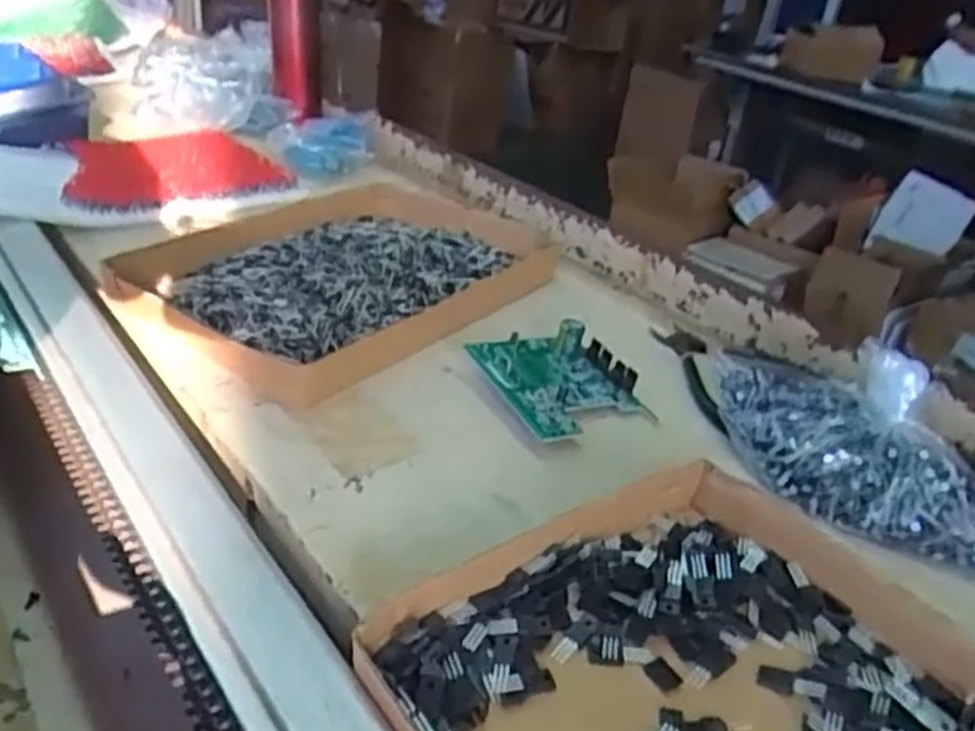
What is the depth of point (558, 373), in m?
0.552
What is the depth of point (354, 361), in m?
0.692
